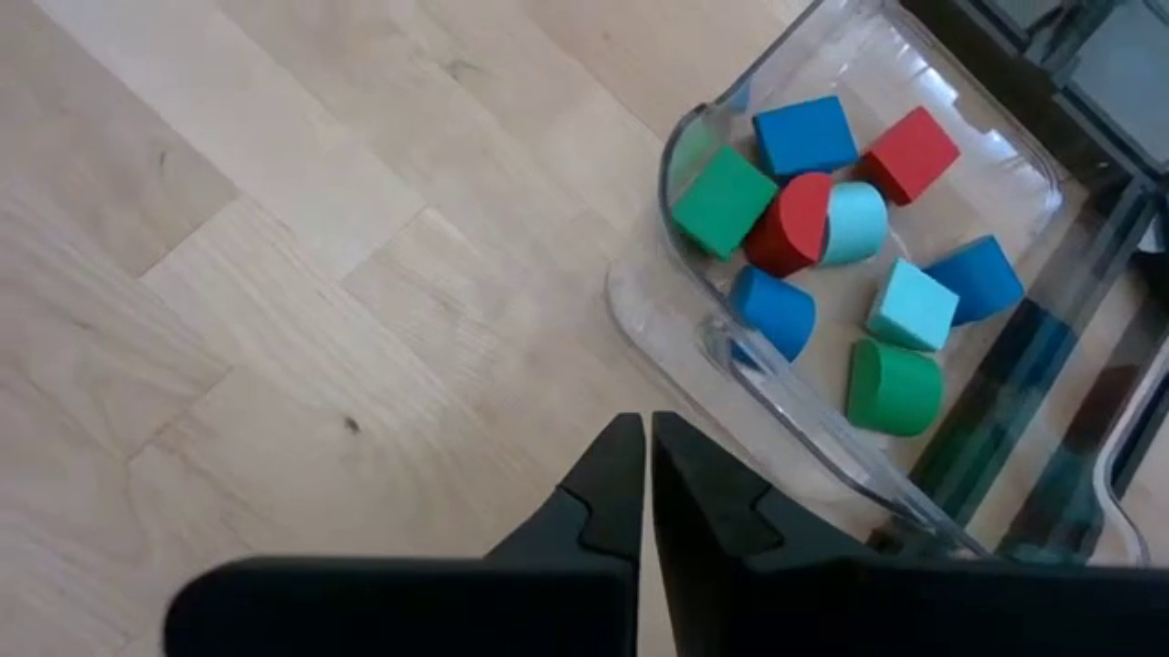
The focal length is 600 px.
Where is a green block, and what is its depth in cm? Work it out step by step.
Location: (720, 207)
Endpoints: (694, 179), (751, 225)
Apparent size = sqrt((751 - 694)^2 + (225 - 179)^2) = 73 px
True size ≈ 3.0 cm
Depth = focal length * true size / apparent size = 600 * 3.0 / 73 = 24.7 cm
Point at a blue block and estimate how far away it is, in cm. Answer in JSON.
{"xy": [800, 130], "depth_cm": 26.0}
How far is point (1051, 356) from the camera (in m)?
0.273
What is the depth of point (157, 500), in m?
0.204
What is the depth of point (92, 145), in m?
0.219
